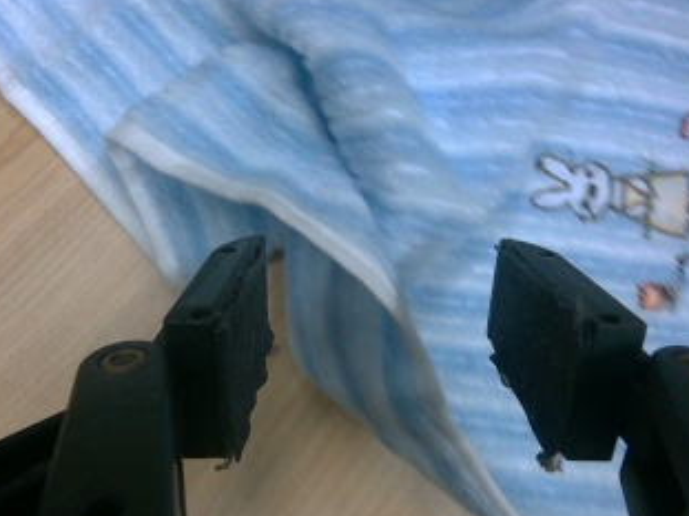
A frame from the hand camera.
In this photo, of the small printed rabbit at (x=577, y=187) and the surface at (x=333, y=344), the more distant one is the small printed rabbit at (x=577, y=187).
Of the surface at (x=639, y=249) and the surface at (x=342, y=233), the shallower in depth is the surface at (x=342, y=233).
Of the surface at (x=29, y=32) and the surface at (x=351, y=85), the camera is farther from the surface at (x=29, y=32).
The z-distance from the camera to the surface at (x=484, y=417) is 15.6 cm.
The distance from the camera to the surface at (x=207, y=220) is 16.0 cm.
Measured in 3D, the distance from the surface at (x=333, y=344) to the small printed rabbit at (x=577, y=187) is 10.1 cm.
